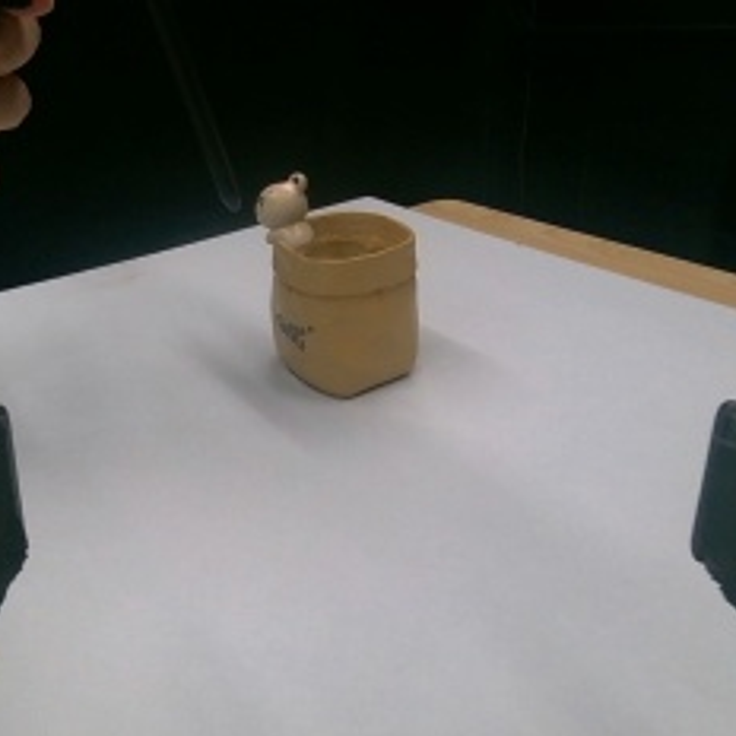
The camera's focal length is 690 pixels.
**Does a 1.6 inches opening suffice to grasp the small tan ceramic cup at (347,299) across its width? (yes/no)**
no

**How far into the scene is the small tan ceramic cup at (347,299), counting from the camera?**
33.4 centimetres

